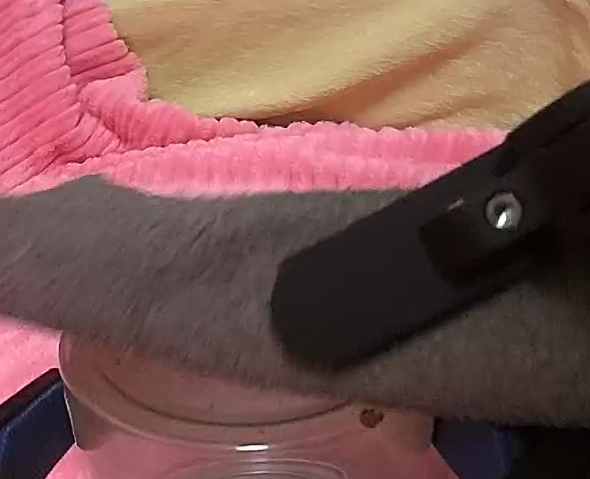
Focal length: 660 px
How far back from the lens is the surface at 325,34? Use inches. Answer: 19.0
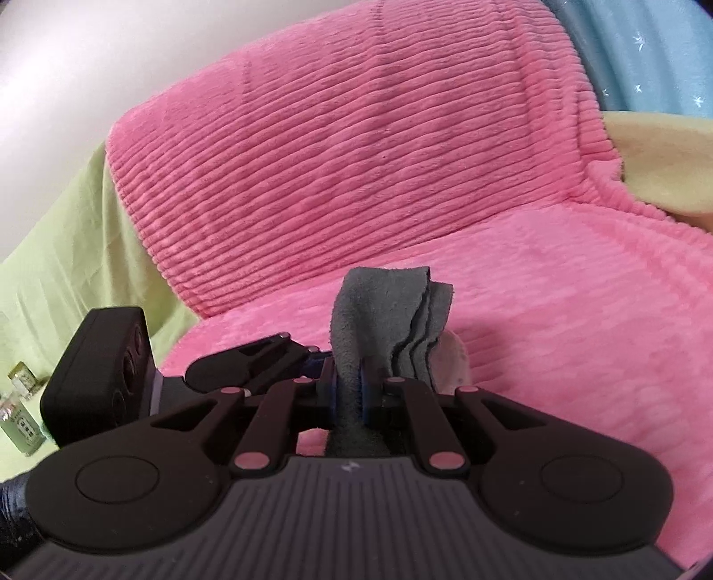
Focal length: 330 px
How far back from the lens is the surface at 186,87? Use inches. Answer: 15.9
